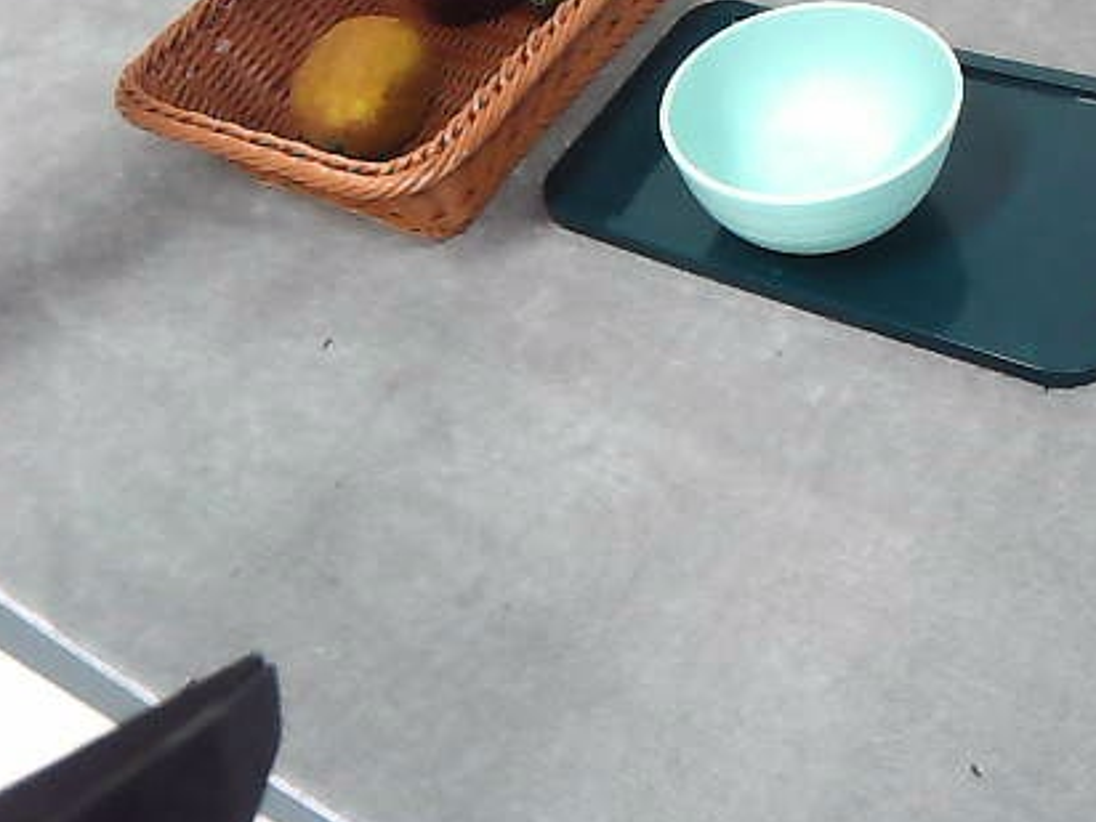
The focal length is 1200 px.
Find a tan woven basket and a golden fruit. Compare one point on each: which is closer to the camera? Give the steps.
Tan woven basket: pixel (262, 33), depth ≈ 59.1 cm
Golden fruit: pixel (360, 83), depth ≈ 52.6 cm
Comparison: 52.6 < 59.1
Answer: golden fruit
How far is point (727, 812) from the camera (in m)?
0.370
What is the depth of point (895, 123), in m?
0.503
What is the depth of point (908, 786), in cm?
36.6
